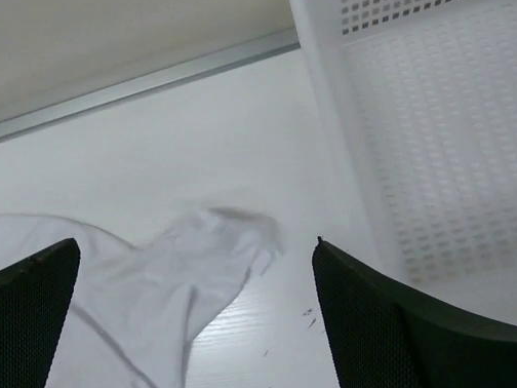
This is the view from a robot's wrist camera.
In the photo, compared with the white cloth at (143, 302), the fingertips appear higher.
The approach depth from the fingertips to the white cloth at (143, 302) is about 11.9 centimeters.
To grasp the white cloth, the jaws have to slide left.
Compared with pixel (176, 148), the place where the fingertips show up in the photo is lower.
